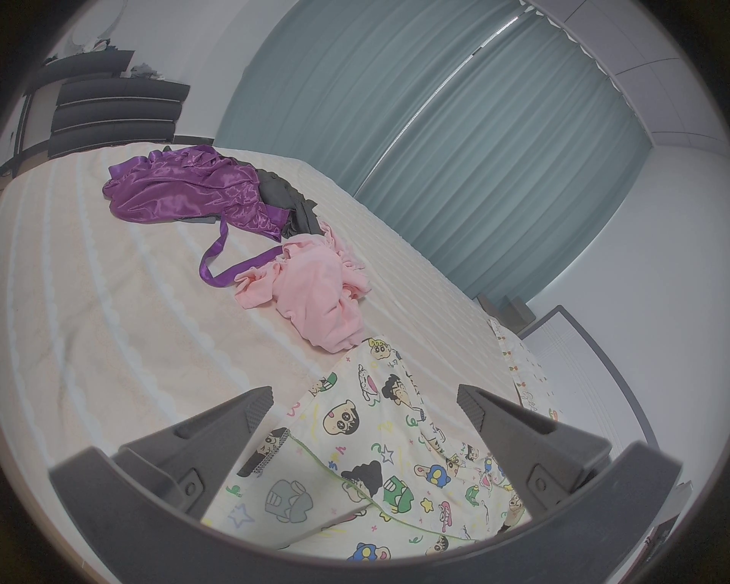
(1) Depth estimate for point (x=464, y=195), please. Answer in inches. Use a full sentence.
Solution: Point (x=464, y=195) sits 47.4 in from the camera.
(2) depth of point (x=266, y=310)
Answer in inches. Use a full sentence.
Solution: Point (x=266, y=310) sits 10.4 in from the camera.
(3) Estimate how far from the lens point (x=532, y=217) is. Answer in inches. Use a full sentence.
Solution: From the lens, point (x=532, y=217) is about 43.9 in away.
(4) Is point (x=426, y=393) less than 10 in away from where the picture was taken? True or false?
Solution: false
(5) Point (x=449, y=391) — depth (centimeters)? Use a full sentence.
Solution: The distance from the camera to point (x=449, y=391) is 38.9 cm.
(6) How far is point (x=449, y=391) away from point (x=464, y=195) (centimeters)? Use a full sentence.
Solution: The real-world distance between point (x=449, y=391) and point (x=464, y=195) is approximately 131.6 cm.
